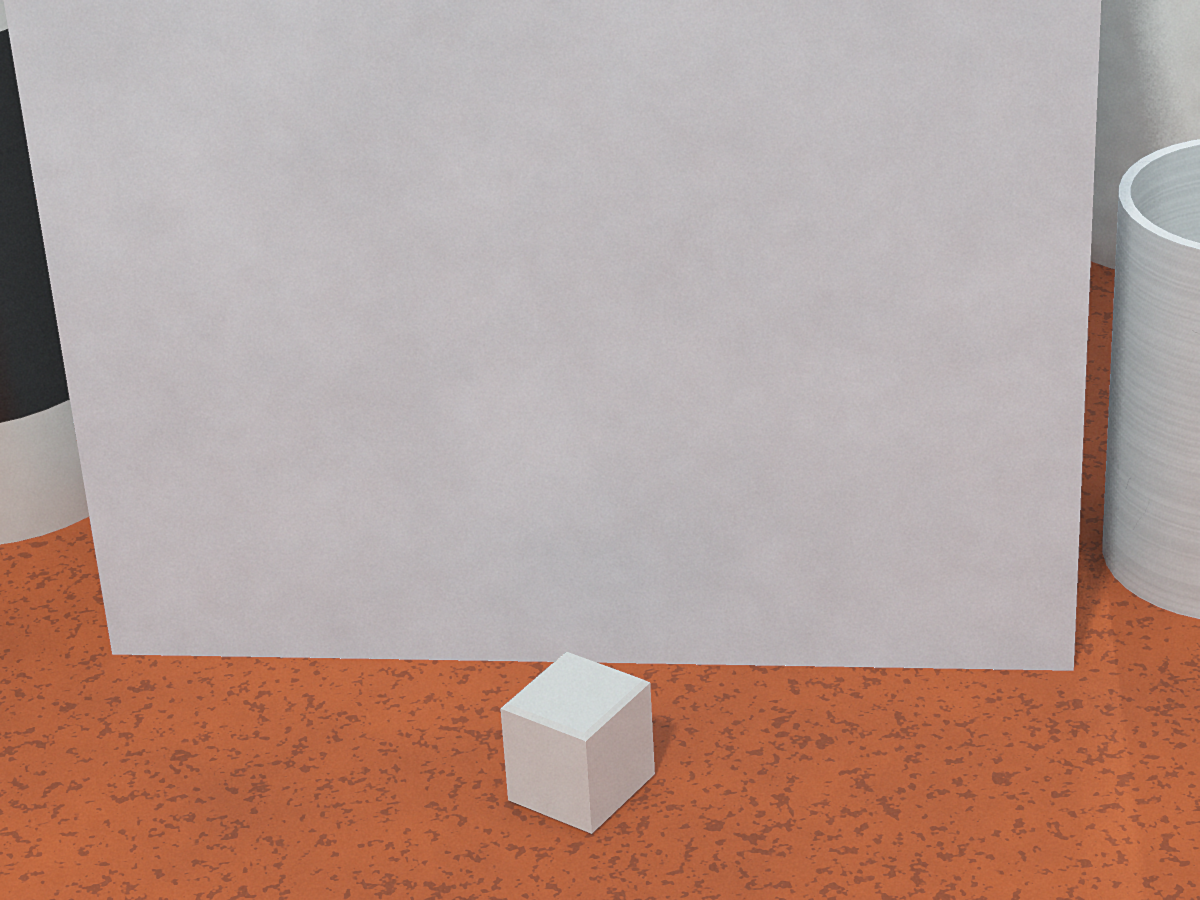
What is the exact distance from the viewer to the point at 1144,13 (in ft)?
3.020

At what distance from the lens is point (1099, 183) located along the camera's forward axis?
96.0 cm

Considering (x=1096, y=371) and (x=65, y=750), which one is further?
(x=1096, y=371)

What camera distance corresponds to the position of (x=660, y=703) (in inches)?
30.74

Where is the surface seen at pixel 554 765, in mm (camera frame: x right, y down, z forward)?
(-11, 78, 730)

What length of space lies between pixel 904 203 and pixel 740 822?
0.158 meters

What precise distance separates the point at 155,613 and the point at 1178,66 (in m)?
0.364

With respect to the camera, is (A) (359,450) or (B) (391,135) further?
(A) (359,450)

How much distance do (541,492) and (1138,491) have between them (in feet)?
0.530

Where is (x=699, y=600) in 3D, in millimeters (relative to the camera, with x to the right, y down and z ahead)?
(26, 40, 784)

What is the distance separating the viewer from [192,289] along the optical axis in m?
0.749

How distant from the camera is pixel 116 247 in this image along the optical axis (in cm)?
74.5

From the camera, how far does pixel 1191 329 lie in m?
0.758

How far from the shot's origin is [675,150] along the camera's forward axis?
0.715 meters

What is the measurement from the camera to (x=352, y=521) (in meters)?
0.781

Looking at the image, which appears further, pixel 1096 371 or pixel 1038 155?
pixel 1096 371

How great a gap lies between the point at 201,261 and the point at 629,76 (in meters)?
0.121

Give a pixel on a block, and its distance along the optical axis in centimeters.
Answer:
[578,741], 72.1 centimeters
